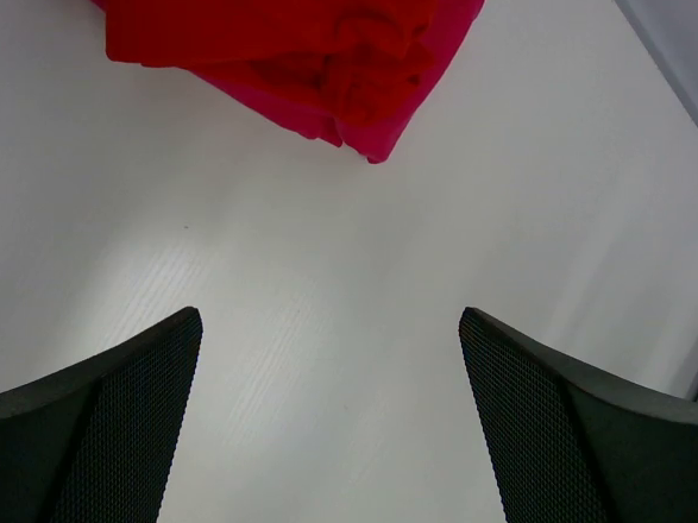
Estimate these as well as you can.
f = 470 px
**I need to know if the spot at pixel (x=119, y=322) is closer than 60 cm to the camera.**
yep

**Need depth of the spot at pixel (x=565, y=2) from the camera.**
44.2 cm

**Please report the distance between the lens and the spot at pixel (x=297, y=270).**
37.4 cm

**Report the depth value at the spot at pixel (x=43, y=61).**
27.7 cm

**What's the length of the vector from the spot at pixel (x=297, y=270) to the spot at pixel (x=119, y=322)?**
13.5 cm

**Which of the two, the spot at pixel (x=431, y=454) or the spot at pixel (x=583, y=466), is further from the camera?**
the spot at pixel (x=431, y=454)

